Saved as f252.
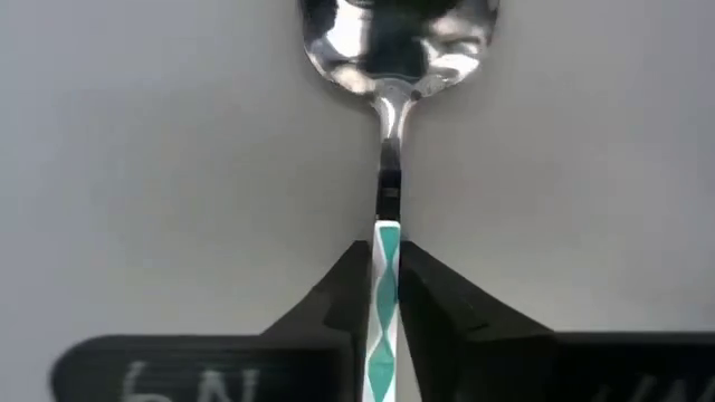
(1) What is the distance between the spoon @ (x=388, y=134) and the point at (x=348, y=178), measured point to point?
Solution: 1.5 centimeters
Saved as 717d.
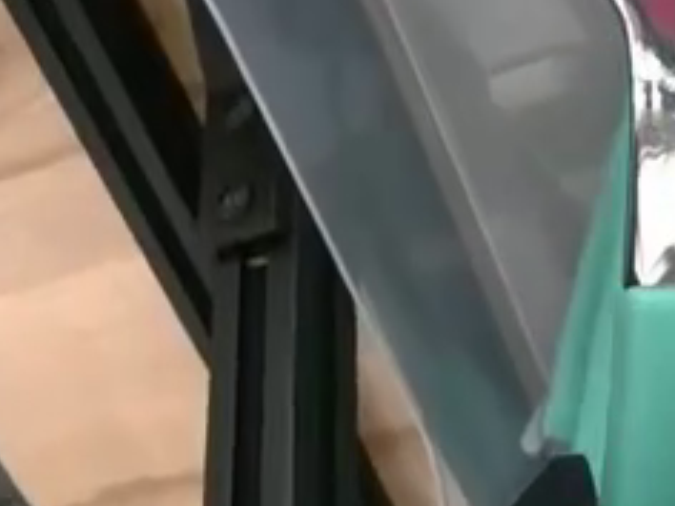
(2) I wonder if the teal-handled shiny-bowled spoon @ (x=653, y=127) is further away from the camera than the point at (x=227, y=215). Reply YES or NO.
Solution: NO
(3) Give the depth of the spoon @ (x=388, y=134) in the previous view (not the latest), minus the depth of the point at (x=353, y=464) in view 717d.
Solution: -8.4 centimeters
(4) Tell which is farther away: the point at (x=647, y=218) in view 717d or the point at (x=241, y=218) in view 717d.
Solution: the point at (x=241, y=218) in view 717d
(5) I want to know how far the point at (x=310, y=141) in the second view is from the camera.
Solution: 18.8 centimeters
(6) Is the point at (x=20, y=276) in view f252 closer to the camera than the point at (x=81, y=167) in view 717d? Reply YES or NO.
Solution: YES
